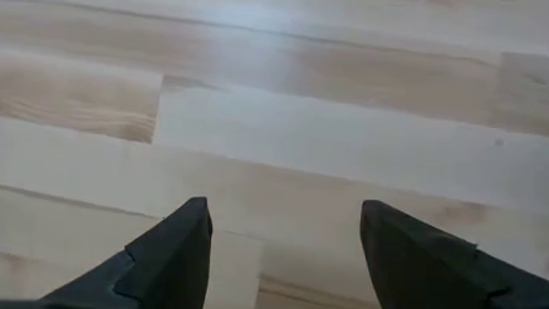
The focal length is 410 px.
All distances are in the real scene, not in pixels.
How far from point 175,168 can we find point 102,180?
0.048 meters

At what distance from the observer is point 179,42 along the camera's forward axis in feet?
0.810

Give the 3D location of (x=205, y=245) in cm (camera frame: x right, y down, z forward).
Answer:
(-1.7, 2.3, 10.2)

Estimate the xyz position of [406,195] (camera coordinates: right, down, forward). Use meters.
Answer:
(0.076, 0.024, 0.242)

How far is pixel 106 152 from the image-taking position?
25.1 cm

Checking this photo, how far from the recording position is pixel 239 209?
24.8 centimetres

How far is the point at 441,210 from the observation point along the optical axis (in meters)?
0.241

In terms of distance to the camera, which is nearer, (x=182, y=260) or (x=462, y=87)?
(x=182, y=260)

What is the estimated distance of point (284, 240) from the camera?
0.247 m

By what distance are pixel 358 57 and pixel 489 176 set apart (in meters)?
0.101

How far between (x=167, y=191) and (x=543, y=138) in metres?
0.220

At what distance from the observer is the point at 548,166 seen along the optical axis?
0.238 m

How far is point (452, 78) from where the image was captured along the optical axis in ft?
0.784

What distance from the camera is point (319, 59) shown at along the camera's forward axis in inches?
9.56

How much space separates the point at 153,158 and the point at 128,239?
5.3 cm

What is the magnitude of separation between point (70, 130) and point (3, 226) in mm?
79

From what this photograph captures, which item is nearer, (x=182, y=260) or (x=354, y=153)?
(x=182, y=260)

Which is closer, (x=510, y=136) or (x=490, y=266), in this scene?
(x=490, y=266)

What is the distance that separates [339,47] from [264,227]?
117 mm

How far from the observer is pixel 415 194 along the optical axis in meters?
0.242

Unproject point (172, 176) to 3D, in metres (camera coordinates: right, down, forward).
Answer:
(-0.063, 0.013, 0.249)
